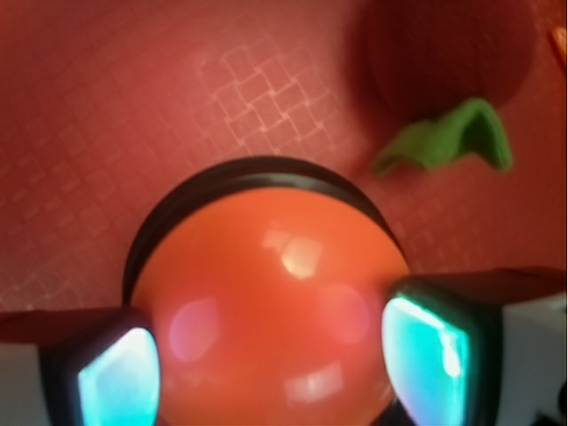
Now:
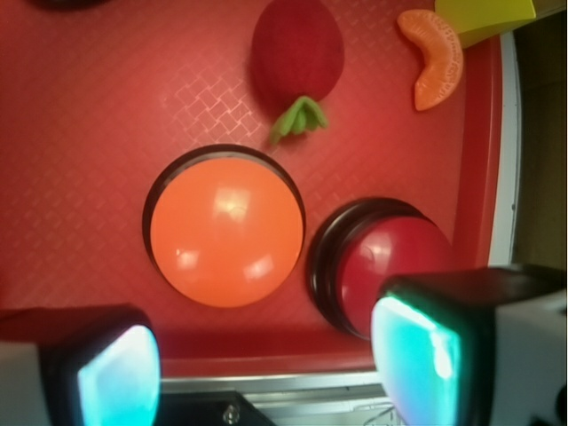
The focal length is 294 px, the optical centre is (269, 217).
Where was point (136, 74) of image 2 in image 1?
[162, 14]
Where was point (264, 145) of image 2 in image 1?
[354, 170]
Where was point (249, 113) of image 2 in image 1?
[340, 112]
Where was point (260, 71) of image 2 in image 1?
[394, 37]
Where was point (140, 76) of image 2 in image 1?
[169, 18]
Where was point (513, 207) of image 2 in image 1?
out of view
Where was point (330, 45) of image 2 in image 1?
[533, 21]
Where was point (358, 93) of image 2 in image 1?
[509, 116]
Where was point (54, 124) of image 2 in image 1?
[14, 77]
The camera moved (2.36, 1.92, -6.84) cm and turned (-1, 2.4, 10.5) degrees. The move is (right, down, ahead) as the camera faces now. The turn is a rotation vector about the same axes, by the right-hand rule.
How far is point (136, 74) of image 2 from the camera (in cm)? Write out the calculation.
In image 1: (162, 14)
Lens distortion: too large to triangulate
Depth ≈ 15.2 cm
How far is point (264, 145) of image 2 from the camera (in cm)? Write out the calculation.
In image 1: (354, 170)
Lens distortion: small
Corrected for the turn = (354, 170) rotated by (1, -2.4, -10.5) degrees = (331, 152)
Shift in x = 331 - 264 = 67 px
Pixels from centre = 331 - 269 = 62 px
Depth = (focal length × move right - pixels from centre × move ahead) / shift = (294 × 2.36 - 62 × (-6.84)) / 67 = (693.84 - (-424.08)) / 67 = 1117.92 / 67 = 16.7 cm
